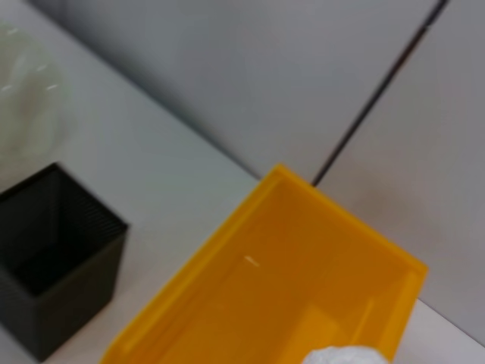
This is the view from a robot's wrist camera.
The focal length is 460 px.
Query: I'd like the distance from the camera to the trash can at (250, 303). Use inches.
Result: 16.4 in
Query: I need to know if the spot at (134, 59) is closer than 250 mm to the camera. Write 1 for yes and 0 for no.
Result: 0
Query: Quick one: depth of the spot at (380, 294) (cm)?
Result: 40.0 cm
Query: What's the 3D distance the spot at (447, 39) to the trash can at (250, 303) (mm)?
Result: 274 mm
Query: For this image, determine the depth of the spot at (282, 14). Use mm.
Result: 417 mm
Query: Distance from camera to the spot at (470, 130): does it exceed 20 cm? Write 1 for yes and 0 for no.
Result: 1
